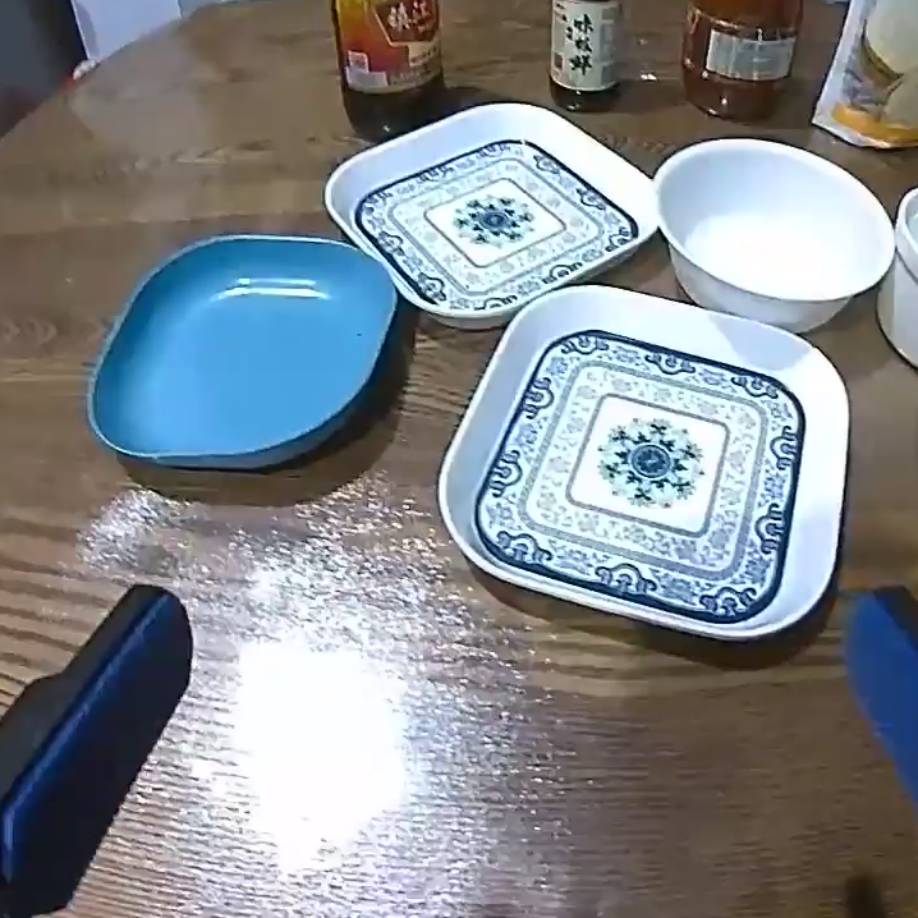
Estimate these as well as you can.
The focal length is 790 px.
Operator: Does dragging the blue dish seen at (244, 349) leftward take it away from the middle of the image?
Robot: yes
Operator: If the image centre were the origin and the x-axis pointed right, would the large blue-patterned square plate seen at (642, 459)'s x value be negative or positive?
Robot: positive
